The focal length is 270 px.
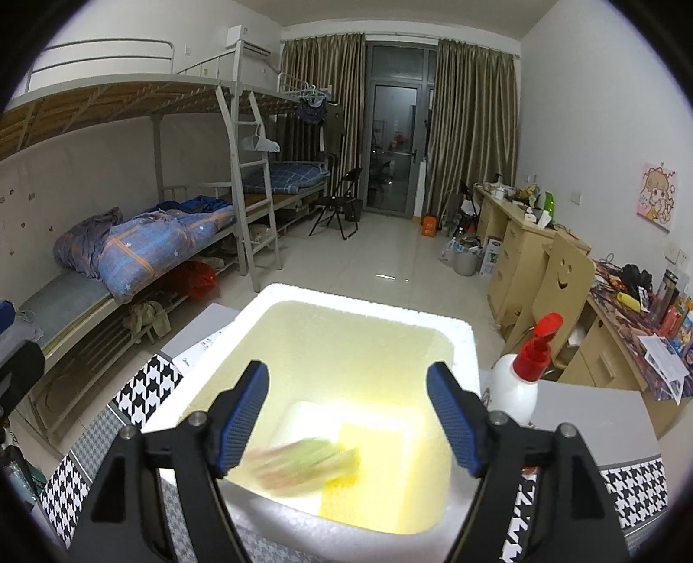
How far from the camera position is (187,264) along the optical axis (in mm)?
1599

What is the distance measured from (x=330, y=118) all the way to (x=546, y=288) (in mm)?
2936

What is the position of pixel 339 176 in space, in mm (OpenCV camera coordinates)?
(-100, -1633, 3399)

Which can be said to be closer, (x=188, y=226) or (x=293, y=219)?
(x=188, y=226)

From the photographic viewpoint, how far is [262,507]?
0.262 feet

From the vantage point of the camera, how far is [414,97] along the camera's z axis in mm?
2751

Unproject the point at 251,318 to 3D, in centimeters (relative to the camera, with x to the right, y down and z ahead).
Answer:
(-7.0, 1.7, 18.6)

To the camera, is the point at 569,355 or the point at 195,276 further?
the point at 195,276

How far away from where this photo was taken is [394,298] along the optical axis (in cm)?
190.3

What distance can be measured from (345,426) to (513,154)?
3.700m

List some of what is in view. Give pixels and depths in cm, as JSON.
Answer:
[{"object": "white foam box", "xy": [459, 342], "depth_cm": 17.6}, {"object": "white spray bottle", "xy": [516, 386], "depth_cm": 16.4}]

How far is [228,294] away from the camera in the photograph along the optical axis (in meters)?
1.795

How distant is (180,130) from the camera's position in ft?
5.909

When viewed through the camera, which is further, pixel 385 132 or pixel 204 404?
pixel 385 132

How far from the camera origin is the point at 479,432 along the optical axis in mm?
65

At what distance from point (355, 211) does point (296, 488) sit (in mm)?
3196

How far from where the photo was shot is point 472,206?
2.565 metres

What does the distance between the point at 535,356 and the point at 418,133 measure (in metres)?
3.688
